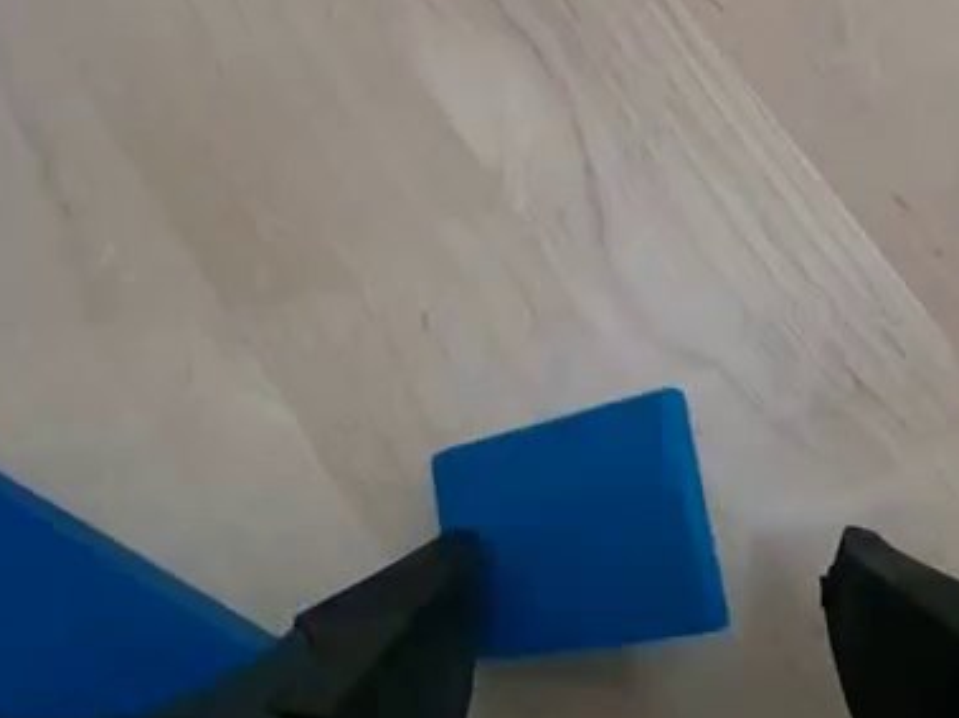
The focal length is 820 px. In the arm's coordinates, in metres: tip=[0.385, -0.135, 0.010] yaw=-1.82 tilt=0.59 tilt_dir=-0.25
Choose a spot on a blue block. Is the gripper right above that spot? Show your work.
Blue block: pixel (577, 493)
Spot straight below the gripper: (665, 560)
Error right in the picture ≈ -0.011 m
Error up in the picture ≈ 0.008 m
Picture right, in the arm's axes = (cos(yaw), sin(yaw)) = (cos(-1.82), sin(-1.82)) = (-0.247, -0.969)
Picture up, in the arm's axes = (-sin(yaw), cos(yaw)) = (0.969, -0.247)
Move = error right × picture right + error up × picture up = -0.011 × (-0.247, -0.969) + 0.008 × (0.969, -0.247) = (0.010, 0.009) m
New position = tip + move = (0.385, -0.135) + (0.010, 0.009) = (0.395, -0.126) m
Length of the move = √(0.010² + 0.009²) = 0.013 m
Lined up (within 0.02 m)? 0.013 < 0.02, so yes
